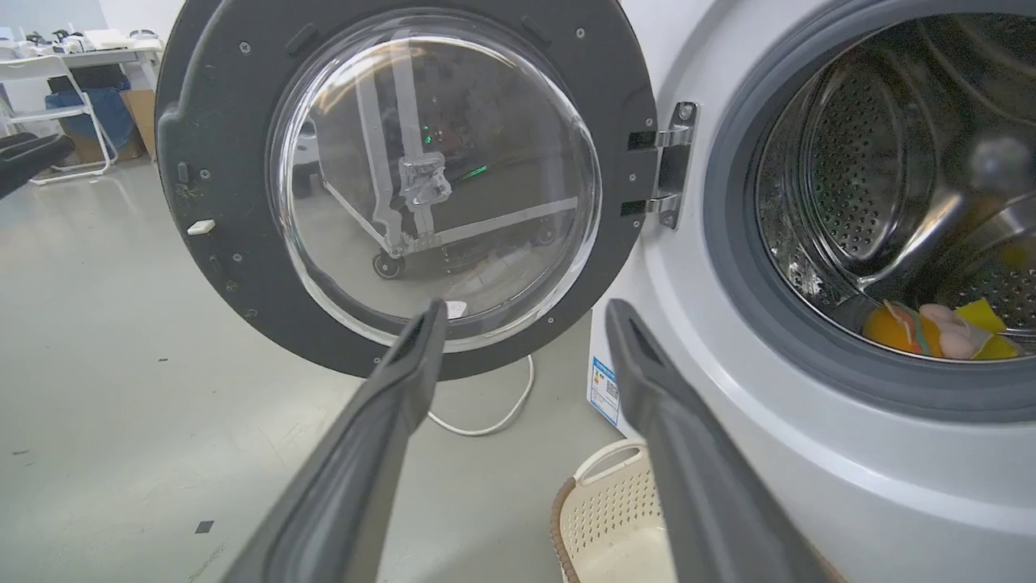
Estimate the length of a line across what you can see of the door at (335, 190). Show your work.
Actual size ≈ 45.9 cm
Endpoints: (163, 190), (653, 190)
Size in pixels = 653 − 163 = 490 px
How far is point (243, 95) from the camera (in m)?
0.298
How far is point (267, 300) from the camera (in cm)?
37.6
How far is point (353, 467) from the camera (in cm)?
6.6
